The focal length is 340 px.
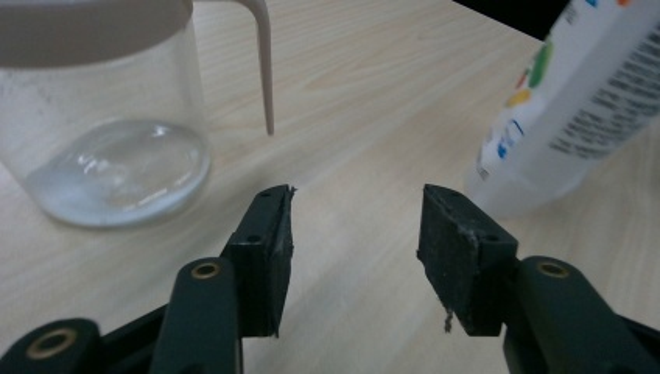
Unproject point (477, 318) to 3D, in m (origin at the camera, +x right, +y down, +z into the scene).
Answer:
(0.032, 0.029, 0.074)

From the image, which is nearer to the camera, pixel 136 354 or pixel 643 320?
pixel 136 354

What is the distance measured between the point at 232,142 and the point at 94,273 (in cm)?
9.1

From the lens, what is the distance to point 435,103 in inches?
9.76

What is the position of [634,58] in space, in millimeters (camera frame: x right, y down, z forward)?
(99, -42, 109)

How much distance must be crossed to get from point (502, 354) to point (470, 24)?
349 millimetres

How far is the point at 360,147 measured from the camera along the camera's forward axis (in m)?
0.20

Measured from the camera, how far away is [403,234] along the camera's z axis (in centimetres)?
16.6

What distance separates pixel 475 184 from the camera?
0.591 feet

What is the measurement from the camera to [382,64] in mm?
274

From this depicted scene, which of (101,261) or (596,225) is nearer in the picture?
(101,261)

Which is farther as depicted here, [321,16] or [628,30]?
[321,16]

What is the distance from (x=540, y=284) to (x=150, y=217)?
5.86 inches

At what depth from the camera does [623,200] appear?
0.21 m

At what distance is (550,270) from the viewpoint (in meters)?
0.07

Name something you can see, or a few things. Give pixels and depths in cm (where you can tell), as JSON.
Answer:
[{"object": "jug", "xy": [100, 141]}, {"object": "pouch", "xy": [568, 102], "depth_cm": 12.5}]

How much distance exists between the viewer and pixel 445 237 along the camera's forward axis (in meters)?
0.08

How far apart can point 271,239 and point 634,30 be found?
0.13 m
